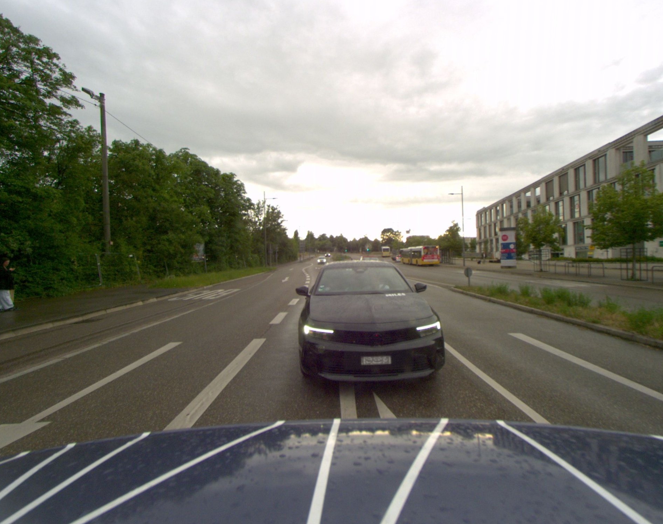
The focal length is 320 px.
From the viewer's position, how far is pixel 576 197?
4713 cm

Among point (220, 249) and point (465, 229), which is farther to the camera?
point (465, 229)

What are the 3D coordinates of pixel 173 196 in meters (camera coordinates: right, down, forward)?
(-14.11, -5.87, 28.80)

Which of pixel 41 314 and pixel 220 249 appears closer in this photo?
pixel 41 314

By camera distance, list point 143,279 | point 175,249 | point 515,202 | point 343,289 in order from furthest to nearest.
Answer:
1. point 515,202
2. point 175,249
3. point 143,279
4. point 343,289

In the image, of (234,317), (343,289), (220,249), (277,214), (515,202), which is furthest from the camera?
(515,202)

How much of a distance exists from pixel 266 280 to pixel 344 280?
19.6 metres

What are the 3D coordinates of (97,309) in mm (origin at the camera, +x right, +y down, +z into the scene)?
(-8228, 1651, 11392)

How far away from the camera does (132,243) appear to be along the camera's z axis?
21.9 meters

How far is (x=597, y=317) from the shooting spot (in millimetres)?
7354

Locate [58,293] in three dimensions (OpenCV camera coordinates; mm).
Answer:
(-12359, 1440, 14711)

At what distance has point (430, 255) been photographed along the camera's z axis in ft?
150

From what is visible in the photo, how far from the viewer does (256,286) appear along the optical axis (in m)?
19.7

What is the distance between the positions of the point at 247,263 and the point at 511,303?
133 ft

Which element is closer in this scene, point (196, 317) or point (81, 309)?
point (196, 317)

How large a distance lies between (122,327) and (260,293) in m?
7.15

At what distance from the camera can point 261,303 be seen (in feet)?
40.1

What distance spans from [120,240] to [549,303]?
24130mm

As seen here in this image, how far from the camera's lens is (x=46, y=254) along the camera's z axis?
1432 centimetres

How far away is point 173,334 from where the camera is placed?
301 inches

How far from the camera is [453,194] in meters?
40.1

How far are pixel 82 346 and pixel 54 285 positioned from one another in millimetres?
10374

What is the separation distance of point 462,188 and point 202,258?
1261 inches
